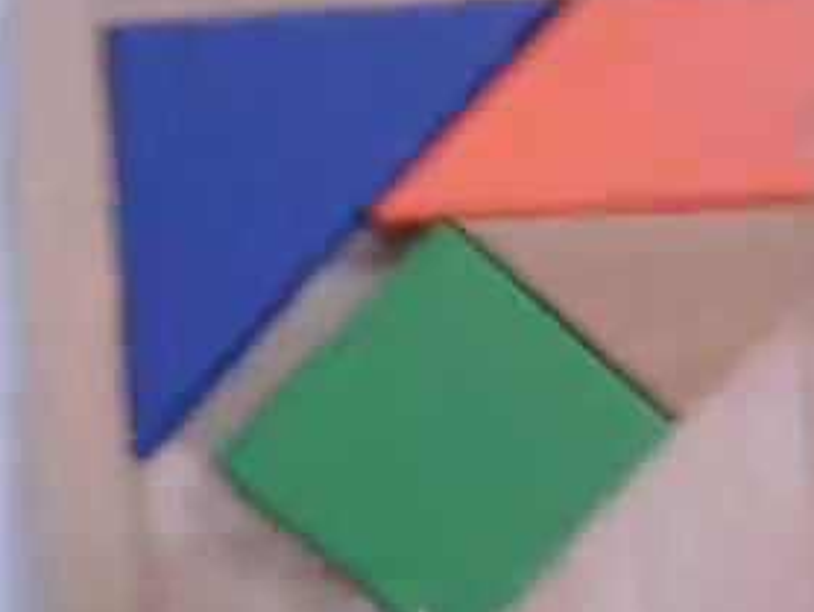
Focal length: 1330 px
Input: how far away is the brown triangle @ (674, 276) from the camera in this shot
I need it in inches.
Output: Around 5.5 inches.
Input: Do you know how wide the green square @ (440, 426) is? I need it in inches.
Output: Around 1.3 inches.
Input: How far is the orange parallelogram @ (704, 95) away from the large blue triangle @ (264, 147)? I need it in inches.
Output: Around 1.8 inches.
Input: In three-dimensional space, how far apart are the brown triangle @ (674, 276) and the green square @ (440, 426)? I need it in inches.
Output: Around 1.1 inches.
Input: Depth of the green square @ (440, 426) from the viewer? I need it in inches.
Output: Around 5.4 inches.
